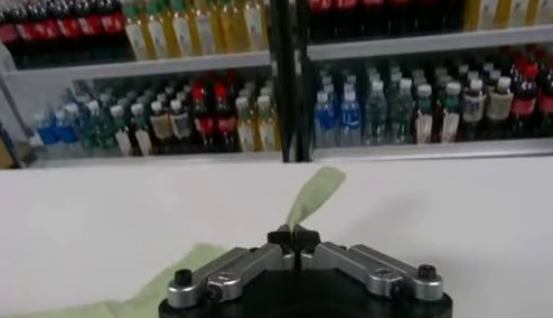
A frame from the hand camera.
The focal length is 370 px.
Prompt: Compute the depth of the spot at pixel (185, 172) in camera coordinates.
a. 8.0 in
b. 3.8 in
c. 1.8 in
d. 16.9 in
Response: d

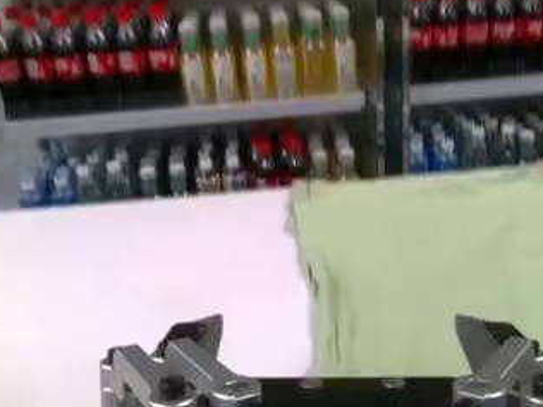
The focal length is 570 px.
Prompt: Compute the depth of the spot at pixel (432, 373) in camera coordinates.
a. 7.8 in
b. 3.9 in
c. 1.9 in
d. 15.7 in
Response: d

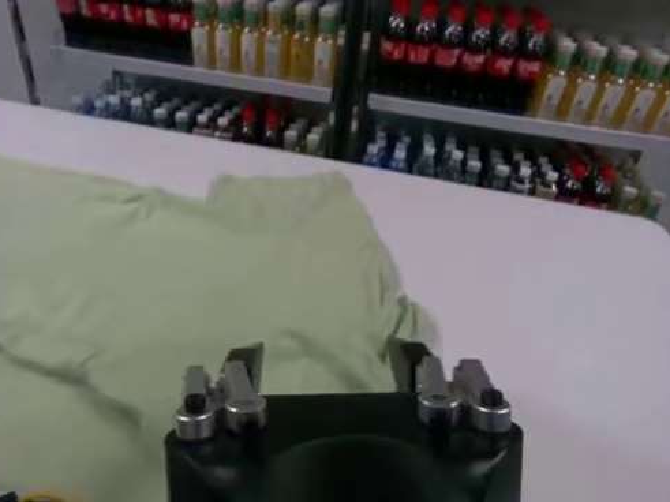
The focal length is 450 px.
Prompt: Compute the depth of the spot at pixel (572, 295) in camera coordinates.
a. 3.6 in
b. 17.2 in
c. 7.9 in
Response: b

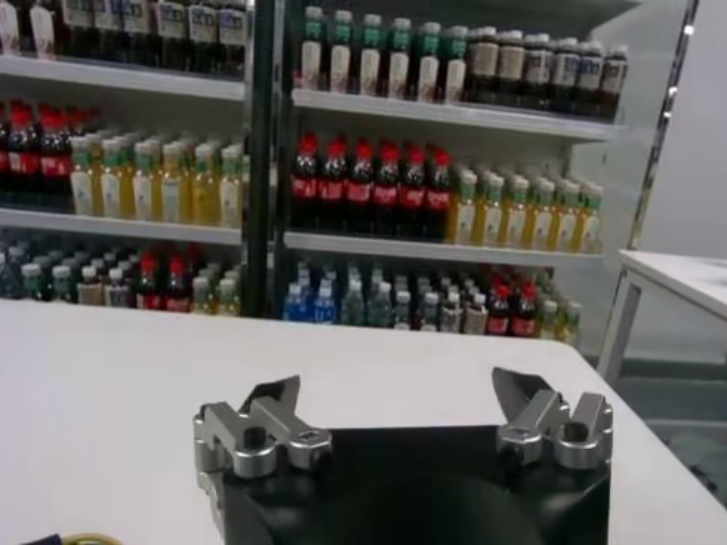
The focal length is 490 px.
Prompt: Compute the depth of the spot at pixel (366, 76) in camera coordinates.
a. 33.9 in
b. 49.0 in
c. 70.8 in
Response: b

